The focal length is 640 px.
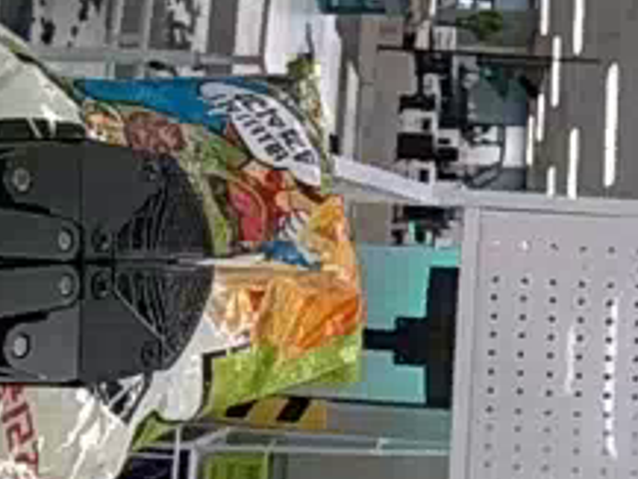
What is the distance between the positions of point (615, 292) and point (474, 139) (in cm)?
831.8

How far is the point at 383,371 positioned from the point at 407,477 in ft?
1.209

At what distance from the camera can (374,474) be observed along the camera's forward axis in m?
2.159

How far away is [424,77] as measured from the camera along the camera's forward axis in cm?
861.3

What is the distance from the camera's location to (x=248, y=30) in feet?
8.297

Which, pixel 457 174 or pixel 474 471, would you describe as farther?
pixel 457 174

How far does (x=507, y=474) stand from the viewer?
0.524 metres

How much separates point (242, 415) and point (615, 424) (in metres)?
1.885

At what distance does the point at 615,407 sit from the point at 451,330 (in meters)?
0.900

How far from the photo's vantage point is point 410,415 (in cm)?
218.0

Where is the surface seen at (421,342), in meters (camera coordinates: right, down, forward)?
(0.235, 0.234, 1.425)

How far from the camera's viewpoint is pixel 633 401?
512 millimetres

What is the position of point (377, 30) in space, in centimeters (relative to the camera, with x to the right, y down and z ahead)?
(65.8, -226.7, 698.5)

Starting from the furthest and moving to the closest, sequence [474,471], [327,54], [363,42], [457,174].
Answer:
1. [457,174]
2. [363,42]
3. [327,54]
4. [474,471]

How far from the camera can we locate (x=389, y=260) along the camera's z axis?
2264 mm

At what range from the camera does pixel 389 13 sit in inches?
74.22

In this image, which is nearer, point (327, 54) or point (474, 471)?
point (474, 471)

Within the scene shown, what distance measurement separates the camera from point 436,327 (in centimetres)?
142.6

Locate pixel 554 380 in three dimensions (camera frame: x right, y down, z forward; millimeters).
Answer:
(204, 123, 525)

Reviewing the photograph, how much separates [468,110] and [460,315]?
809.2cm

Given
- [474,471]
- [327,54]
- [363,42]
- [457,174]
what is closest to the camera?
[474,471]

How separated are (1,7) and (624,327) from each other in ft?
6.183
